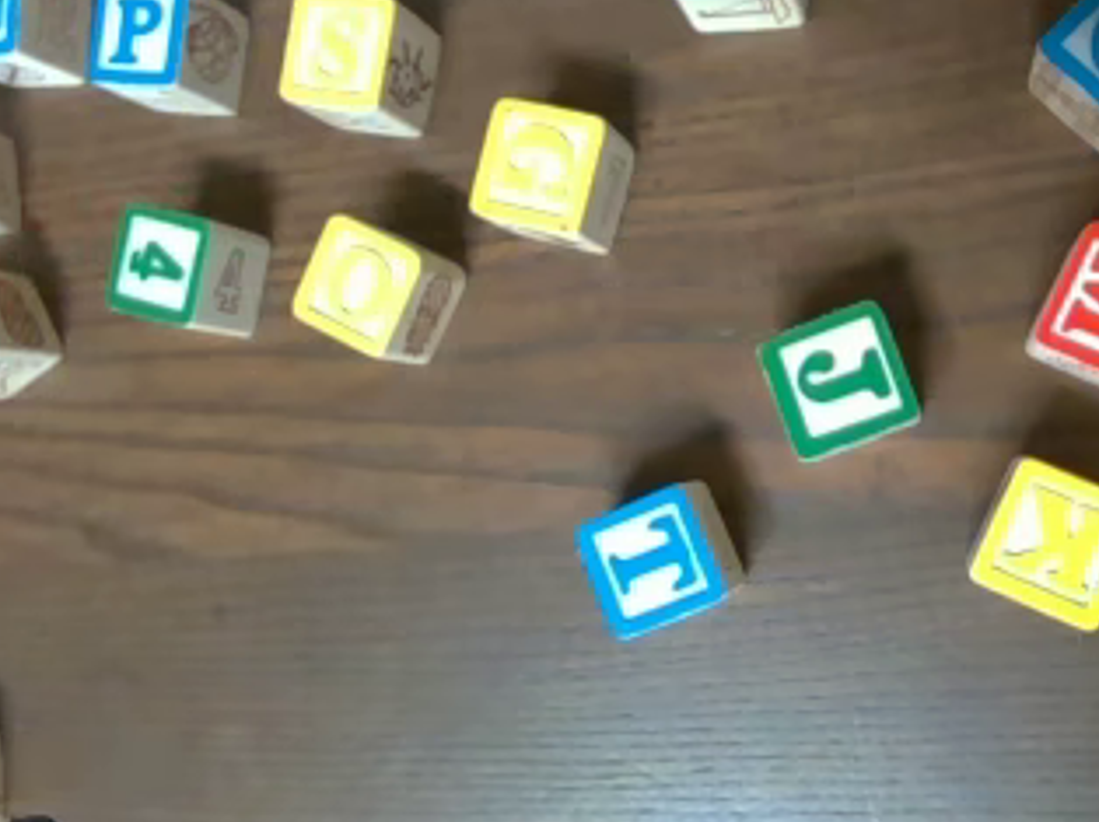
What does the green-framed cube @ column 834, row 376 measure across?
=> 0.030 m
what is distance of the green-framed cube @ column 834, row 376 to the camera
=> 0.264 m
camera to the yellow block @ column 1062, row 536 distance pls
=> 0.251 m
